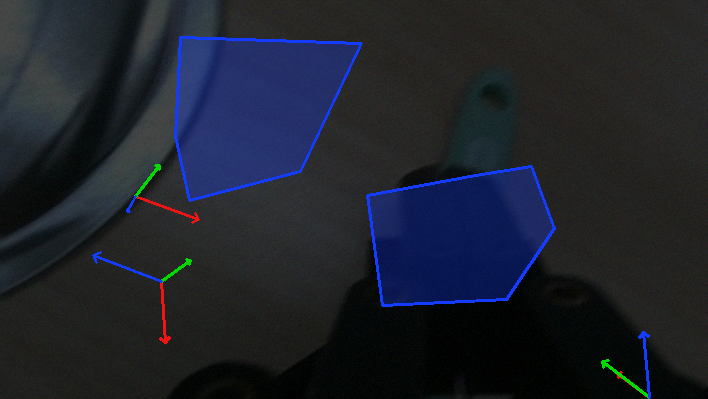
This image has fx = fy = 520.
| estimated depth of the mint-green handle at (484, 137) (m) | 0.11 |
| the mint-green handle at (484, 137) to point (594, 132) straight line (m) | 0.04 |
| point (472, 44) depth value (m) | 0.13 |
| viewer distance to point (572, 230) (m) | 0.12 |
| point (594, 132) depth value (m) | 0.13 |
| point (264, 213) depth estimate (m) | 0.12 |
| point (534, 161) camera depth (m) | 0.13 |
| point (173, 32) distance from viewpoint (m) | 0.12 |
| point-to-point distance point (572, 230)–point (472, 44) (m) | 0.05 |
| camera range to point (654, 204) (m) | 0.13 |
